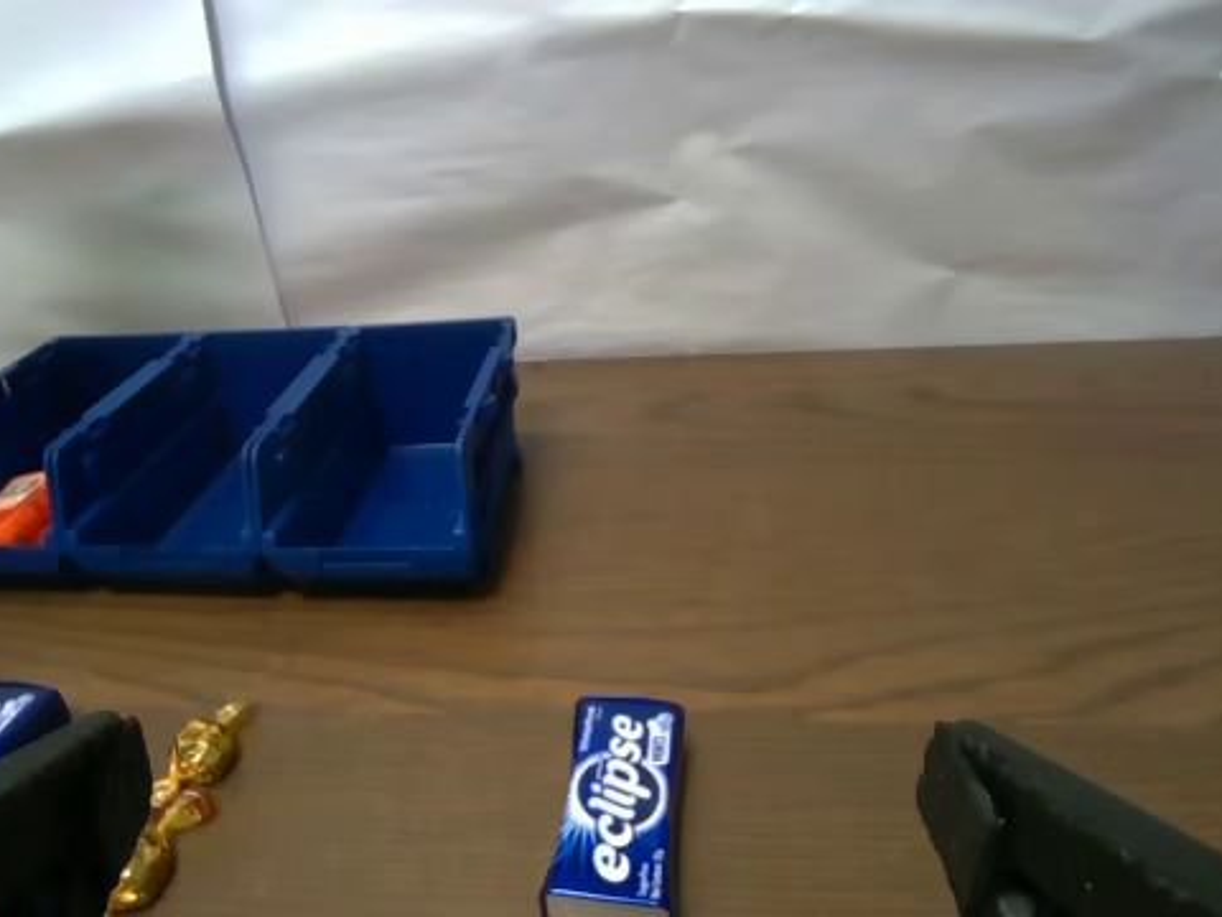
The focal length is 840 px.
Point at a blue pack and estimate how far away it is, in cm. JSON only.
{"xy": [612, 874], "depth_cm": 24.1}
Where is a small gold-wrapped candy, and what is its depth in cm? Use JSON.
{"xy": [204, 742], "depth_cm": 31.4}
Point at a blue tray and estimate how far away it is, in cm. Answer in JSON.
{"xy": [255, 457], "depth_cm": 37.0}
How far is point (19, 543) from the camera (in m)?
0.424
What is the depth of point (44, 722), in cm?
32.2
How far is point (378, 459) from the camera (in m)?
0.499
